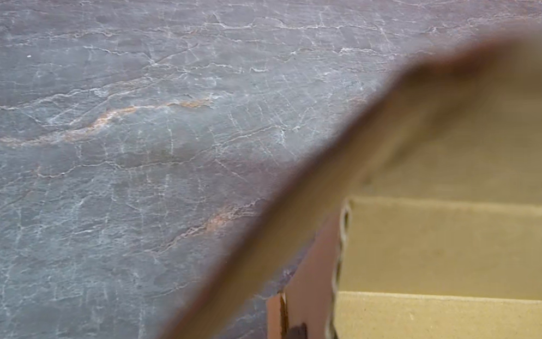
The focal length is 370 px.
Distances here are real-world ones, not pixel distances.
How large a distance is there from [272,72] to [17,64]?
19.7 cm

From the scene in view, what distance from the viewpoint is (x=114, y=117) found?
0.28 m

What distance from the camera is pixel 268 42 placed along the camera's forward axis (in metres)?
0.35

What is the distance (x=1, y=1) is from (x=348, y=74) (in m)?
0.32

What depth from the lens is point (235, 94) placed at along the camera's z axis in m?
0.30

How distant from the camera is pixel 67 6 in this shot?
0.35 m

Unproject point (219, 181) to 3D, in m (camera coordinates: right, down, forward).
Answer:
(-0.033, 0.006, 0.255)

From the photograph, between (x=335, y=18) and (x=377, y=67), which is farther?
(x=335, y=18)

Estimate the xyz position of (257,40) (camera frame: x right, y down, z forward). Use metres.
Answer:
(-0.012, -0.117, 0.348)

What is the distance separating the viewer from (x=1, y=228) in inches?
8.88

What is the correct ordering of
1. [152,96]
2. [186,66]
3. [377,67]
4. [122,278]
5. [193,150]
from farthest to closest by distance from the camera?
[377,67]
[186,66]
[152,96]
[193,150]
[122,278]

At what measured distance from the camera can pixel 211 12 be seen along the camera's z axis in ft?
1.21

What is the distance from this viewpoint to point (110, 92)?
0.29 m

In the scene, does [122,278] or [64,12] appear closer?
[122,278]

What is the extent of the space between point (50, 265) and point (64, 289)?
0.63 inches

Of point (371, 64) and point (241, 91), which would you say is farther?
point (371, 64)

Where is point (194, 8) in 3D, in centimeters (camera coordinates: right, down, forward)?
(-7.5, -15.2, 36.8)

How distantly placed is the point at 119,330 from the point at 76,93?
171 millimetres

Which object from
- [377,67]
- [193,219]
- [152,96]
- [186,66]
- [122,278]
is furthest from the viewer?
[377,67]

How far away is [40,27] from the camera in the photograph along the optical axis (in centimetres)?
32.8

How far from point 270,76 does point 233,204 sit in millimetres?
125

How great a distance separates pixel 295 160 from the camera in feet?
0.88

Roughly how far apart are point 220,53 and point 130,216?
163 millimetres
